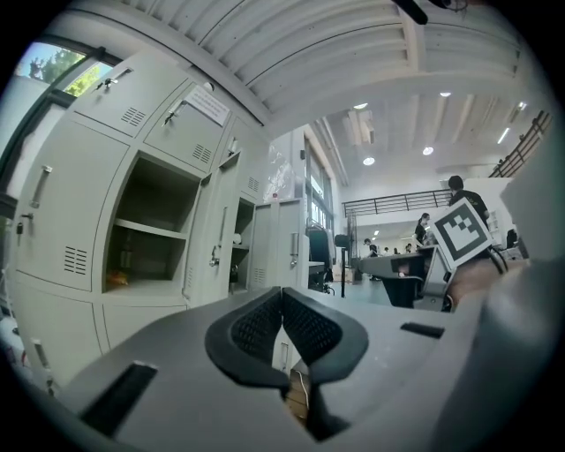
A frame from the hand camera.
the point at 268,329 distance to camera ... 83 millimetres
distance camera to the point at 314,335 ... 67 millimetres
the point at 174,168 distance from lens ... 368 millimetres
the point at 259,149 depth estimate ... 741 millimetres
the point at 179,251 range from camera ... 467 millimetres
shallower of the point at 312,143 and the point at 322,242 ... the point at 322,242
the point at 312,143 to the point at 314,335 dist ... 5119 millimetres
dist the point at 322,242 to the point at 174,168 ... 2211 millimetres
